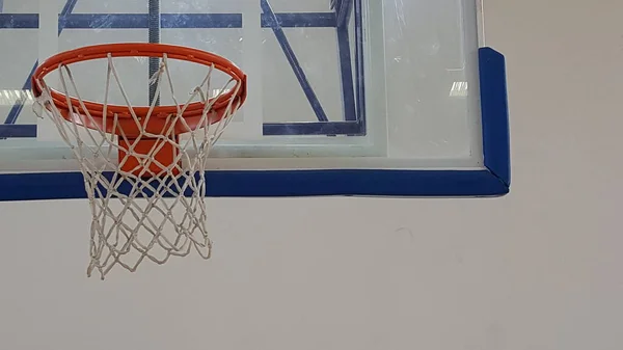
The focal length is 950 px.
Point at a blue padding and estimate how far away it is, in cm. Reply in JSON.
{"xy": [495, 113], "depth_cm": 247.2}
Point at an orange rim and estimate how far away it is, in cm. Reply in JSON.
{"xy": [140, 111], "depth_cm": 217.0}
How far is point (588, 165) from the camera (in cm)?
281.9
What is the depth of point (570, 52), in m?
2.878
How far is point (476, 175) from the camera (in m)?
2.437
